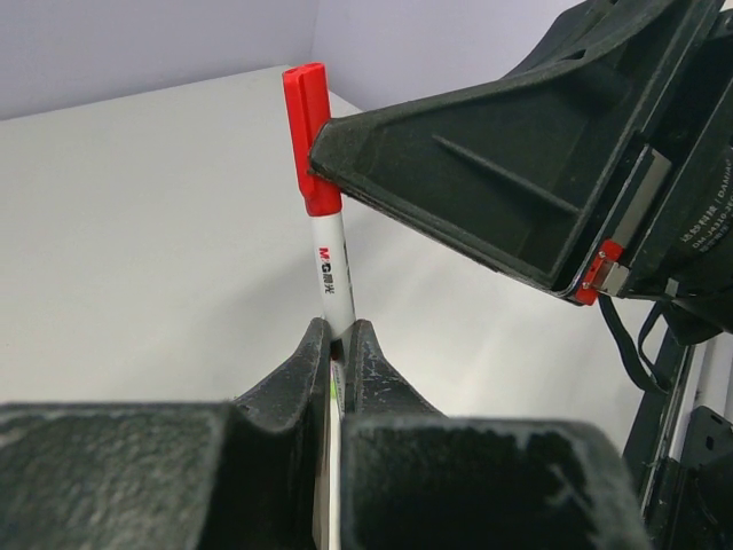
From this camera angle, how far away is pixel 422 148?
0.126 meters

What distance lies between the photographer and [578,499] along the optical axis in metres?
0.030

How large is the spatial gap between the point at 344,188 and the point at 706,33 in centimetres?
11.1

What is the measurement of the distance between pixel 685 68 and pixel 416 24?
23.56 inches

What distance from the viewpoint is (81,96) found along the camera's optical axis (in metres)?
0.551

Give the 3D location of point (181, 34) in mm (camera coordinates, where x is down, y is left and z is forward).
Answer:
(-330, 250, 603)

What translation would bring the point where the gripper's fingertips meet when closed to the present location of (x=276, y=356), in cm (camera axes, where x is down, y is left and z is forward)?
(4.7, 7.5, 22.4)

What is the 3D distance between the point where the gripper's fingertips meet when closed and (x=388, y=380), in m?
0.054

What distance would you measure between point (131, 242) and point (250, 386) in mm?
190

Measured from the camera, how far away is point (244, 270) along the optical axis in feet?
1.410

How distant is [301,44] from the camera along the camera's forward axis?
77.4 centimetres

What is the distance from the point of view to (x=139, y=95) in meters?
0.597

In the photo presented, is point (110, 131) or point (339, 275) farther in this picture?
point (110, 131)

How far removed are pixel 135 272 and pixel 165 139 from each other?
0.224 metres

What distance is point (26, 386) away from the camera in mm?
308

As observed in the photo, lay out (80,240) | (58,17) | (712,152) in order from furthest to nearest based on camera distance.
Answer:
(58,17) > (80,240) > (712,152)

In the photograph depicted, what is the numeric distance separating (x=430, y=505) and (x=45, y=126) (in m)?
0.631

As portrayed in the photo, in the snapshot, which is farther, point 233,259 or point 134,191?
point 134,191

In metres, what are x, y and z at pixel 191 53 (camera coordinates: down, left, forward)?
(-0.320, 0.246, 0.632)

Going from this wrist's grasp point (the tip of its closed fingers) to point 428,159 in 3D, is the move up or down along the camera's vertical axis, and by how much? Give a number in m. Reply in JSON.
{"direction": "up", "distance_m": 0.052}

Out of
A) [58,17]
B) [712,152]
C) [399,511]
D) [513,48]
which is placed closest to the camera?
[399,511]

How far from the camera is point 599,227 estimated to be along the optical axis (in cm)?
12.9

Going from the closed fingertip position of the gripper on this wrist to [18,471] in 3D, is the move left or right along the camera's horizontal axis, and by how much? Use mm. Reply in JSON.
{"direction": "left", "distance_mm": 25}

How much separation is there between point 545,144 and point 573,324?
408 millimetres

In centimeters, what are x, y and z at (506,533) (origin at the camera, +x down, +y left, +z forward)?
(1.7, -0.9, 2.9)

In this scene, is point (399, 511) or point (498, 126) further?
point (498, 126)

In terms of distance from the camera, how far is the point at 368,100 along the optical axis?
0.752 metres
